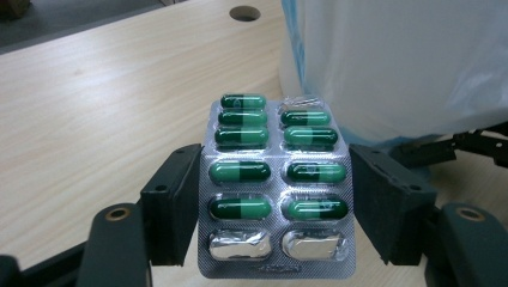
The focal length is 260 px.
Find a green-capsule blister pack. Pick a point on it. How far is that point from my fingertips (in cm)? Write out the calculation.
Where the fingertips would meet: at (276, 160), depth ≈ 11.4 cm
Green-capsule blister pack: at (277, 226), depth ≈ 8.8 cm
Ahead = object depth − fingertip depth = 8.8 − 11.4 = -2.6 cm
Right of the fingertips ≈ -0.2 cm
Down from the fingertips ≈ 2.1 cm
Total distance = √(ahead² + right² + down²) = √((-2.6)² + (-0.2)² + 2.1²) = 3.3 cm
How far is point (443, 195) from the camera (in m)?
0.244
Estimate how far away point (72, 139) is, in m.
0.253
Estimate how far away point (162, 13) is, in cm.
39.1
